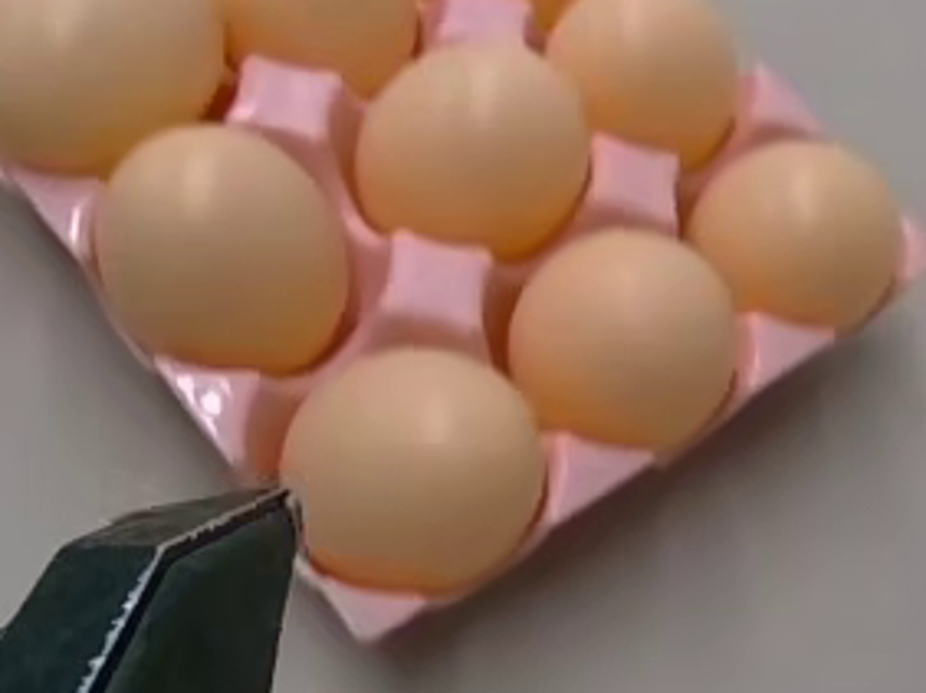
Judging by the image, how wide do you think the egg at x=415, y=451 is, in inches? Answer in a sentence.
The physical width of the egg at x=415, y=451 comes out to 1.6 inches.

